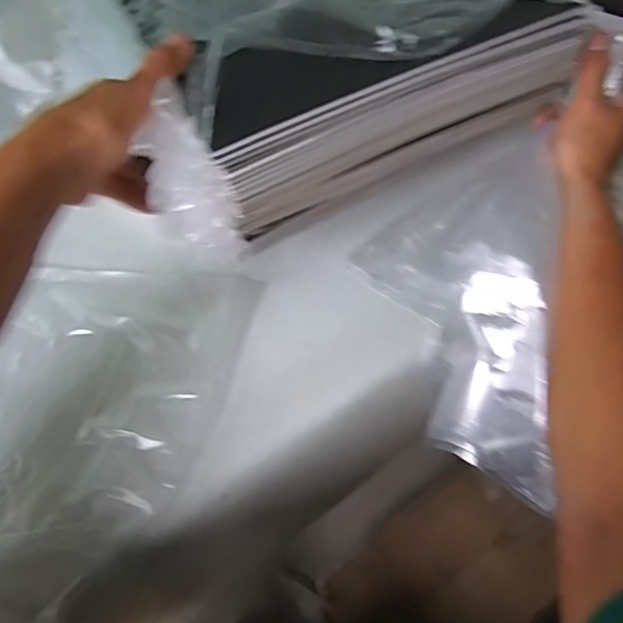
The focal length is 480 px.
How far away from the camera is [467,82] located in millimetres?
285

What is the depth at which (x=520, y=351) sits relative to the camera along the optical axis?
0.979 ft

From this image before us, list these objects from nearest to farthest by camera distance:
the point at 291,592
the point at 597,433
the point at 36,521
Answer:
the point at 597,433, the point at 36,521, the point at 291,592

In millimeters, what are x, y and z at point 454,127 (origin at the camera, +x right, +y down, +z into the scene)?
(98, -125, 317)

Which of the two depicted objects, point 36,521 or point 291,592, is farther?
point 291,592

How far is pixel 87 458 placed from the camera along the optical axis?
0.30 meters

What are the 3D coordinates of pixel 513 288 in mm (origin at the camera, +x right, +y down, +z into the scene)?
(131, -15, 299)

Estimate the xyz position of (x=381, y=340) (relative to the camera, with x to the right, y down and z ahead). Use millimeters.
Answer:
(48, 20, 323)

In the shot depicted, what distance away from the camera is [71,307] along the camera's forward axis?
0.38 m

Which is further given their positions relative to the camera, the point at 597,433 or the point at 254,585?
the point at 254,585

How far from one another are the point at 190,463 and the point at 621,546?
22.5 cm

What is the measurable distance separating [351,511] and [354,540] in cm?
5.9

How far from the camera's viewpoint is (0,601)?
0.820ft

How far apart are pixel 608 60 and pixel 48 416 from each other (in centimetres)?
45.2

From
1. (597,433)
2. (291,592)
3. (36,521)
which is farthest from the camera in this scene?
(291,592)

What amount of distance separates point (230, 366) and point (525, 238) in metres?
0.21

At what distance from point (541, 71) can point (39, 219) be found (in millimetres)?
316

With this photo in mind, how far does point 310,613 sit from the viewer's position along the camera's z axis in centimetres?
86.8

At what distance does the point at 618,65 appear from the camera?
1.062 feet

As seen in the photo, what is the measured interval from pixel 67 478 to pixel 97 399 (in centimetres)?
5.2

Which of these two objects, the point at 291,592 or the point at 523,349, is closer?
the point at 523,349

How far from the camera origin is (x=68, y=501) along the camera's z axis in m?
0.28

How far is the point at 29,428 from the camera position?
0.32m
